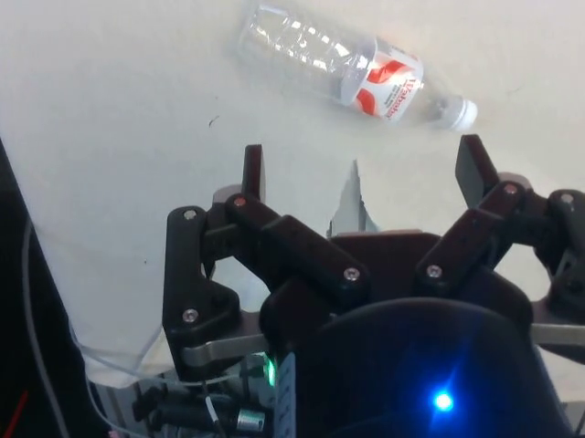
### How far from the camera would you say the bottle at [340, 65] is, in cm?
50.2 cm

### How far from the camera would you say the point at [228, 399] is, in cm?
81.3 cm

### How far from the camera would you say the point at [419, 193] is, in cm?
62.1 cm

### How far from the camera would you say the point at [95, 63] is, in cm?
53.4 cm

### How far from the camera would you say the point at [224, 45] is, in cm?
52.3 cm

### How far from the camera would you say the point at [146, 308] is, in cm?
72.7 cm

